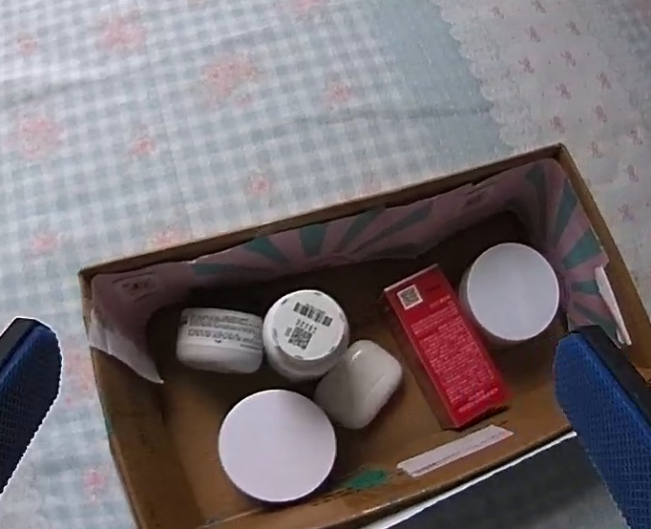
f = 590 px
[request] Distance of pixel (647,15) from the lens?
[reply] ~50.6 centimetres
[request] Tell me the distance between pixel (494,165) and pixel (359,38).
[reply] ~19.8 centimetres
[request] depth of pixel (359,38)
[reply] ~47.9 centimetres
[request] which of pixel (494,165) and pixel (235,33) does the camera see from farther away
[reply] Pixel (235,33)
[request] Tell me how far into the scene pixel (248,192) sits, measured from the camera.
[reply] ~43.9 centimetres
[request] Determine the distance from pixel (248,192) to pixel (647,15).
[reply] ~44.6 centimetres
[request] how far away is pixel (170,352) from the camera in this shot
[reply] ~39.8 centimetres
